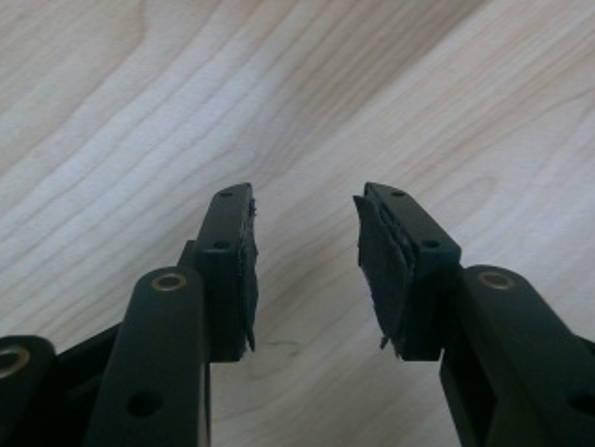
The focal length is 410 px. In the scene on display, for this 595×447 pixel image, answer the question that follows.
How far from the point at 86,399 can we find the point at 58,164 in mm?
107

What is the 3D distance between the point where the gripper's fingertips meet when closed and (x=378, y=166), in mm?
42

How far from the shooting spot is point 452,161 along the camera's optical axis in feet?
0.46

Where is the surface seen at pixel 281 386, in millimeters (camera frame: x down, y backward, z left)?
(54, -133, 5)

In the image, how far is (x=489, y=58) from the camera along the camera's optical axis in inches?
5.59

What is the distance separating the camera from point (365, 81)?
0.14 m

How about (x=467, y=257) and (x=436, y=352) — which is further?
(x=467, y=257)

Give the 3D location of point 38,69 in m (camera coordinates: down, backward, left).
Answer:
(-0.057, -0.144, 0.096)

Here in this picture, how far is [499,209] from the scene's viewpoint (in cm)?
13.8

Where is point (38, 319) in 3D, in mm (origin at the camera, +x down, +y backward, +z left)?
(34, -137, 91)

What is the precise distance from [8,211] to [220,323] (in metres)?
0.11

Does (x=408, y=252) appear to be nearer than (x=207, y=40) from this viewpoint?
Yes

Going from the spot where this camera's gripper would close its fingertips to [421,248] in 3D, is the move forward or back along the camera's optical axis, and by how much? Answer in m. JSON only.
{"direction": "back", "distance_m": 0.034}

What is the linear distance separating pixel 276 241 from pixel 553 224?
0.09 meters

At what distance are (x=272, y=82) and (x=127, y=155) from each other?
58 mm

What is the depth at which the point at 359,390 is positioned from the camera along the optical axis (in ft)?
0.44

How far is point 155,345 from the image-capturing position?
0.06 m

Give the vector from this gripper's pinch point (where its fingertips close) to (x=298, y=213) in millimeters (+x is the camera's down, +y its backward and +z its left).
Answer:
(-6, -27, 5)

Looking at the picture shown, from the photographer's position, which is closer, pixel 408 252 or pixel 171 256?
pixel 408 252

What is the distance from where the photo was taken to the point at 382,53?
0.14 metres

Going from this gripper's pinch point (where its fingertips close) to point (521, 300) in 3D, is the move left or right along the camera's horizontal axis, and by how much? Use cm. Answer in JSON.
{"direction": "right", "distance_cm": 3.4}

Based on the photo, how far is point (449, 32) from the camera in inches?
5.63

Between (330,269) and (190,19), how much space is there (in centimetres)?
10.3

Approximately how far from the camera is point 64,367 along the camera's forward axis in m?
0.06
